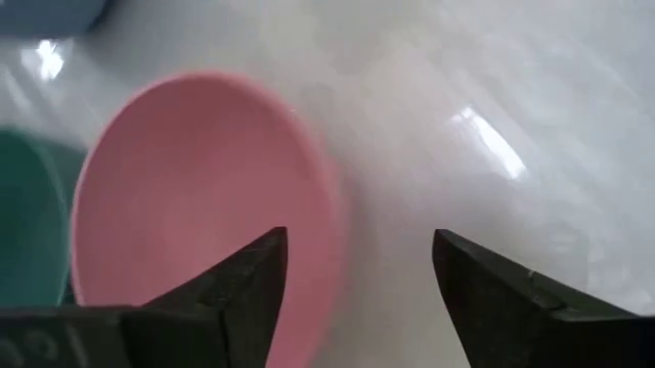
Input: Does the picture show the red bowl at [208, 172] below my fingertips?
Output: no
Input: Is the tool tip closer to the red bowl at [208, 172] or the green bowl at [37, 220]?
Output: the red bowl
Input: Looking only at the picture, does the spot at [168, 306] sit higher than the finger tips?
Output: no
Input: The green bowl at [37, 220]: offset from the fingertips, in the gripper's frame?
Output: left: 242 mm, then down: 60 mm, then forward: 135 mm
